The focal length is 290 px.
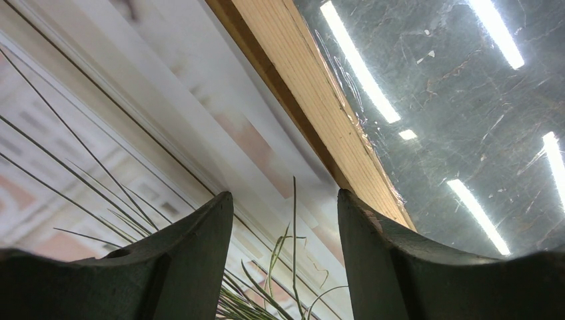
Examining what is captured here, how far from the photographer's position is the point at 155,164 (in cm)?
13.6

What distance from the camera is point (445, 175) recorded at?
16.6 centimetres

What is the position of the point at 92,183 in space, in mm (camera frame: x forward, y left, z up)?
(136, 93, -11)

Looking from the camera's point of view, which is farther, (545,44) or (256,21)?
(545,44)

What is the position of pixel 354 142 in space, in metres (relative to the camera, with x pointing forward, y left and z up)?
(0.141, -0.033, 0.009)

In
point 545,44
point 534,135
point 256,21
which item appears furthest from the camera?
point 534,135

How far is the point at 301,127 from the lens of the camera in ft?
0.446

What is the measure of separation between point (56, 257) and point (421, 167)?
205 millimetres

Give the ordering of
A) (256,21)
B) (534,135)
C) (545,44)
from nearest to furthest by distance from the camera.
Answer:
(256,21) → (545,44) → (534,135)

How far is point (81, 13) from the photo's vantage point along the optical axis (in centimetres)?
10.4

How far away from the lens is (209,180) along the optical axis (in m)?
0.144

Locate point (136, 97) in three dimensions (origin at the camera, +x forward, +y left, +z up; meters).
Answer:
(0.121, 0.064, 0.027)

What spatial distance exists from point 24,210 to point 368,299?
0.527 feet

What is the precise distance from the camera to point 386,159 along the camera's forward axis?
155mm

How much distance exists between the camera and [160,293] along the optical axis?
6.4 cm

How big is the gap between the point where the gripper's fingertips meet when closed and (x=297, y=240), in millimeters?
37

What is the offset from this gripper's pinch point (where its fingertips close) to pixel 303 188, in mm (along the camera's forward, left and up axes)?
(5, -11, 4)

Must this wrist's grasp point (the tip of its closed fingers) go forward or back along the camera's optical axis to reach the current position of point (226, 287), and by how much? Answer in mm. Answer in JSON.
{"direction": "forward", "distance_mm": 32}

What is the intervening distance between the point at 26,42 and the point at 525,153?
0.248 m

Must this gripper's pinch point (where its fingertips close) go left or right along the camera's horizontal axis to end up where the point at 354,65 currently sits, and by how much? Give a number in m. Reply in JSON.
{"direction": "right", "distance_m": 0.032}

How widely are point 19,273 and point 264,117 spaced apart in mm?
105

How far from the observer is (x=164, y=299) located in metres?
0.066

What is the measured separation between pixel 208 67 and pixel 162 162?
0.166 ft

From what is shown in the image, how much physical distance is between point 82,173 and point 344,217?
12.2cm

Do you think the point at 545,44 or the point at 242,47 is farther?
the point at 545,44

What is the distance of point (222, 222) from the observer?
0.406 feet

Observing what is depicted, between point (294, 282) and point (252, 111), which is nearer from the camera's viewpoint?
point (252, 111)
